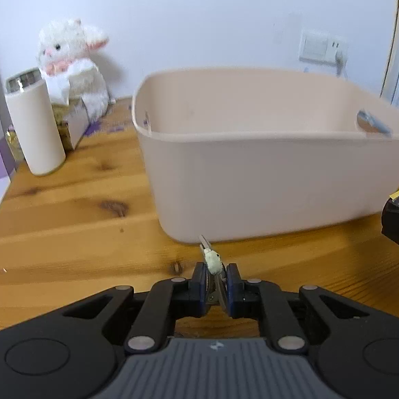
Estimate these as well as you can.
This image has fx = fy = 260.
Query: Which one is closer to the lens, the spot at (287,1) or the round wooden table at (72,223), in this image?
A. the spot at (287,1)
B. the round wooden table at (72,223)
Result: B. the round wooden table at (72,223)
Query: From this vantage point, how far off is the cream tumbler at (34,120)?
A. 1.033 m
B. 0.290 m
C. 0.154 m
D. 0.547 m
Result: B. 0.290 m
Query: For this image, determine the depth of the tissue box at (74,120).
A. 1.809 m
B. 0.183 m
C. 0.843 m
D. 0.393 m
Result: D. 0.393 m
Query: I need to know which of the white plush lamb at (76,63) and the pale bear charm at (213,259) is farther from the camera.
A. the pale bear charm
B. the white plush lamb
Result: B. the white plush lamb
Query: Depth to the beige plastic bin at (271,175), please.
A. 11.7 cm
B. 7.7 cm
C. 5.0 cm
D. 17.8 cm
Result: D. 17.8 cm
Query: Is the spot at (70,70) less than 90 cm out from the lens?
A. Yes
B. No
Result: A. Yes
